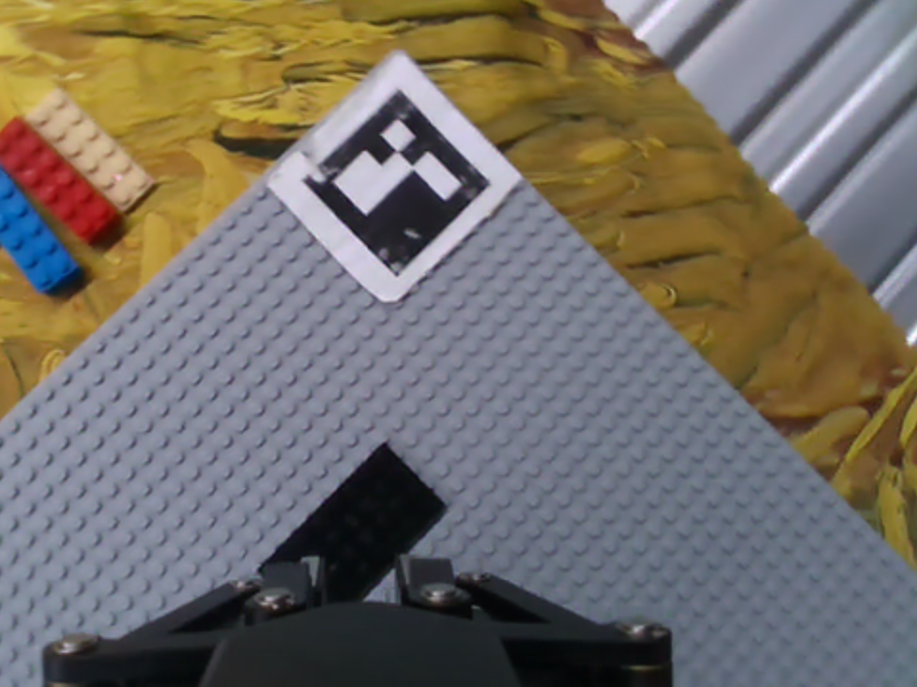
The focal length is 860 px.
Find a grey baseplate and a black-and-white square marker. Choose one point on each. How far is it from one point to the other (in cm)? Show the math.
Grey baseplate: at (628, 492), depth: about 32.4 cm
Black-and-white square marker: at (395, 177), depth: about 32.3 cm
Offset across the image: about 14.7 cm
Depth offset = 32.4 - 32.3 = 0.1 cm
Total distance = sqrt(offset across the image^2 + depth offset^2) = sqrt(14.7^2 + 0.1^2) = 14.7 cm
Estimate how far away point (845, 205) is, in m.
0.342
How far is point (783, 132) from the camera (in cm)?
34.1
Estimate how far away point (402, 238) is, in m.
0.322
